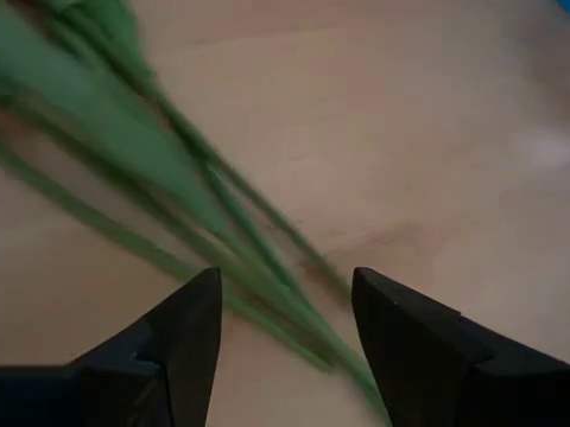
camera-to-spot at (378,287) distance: 9.0 cm
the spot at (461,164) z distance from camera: 20.1 cm
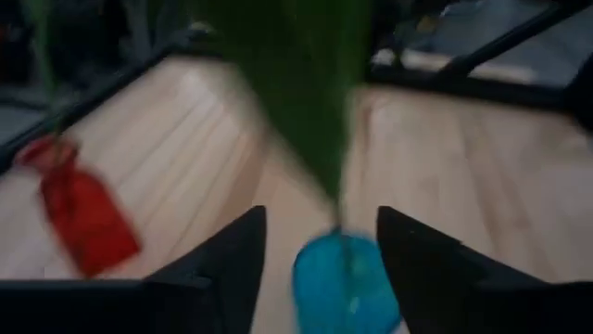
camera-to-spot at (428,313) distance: 7.3 cm
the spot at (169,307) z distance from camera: 4.1 cm
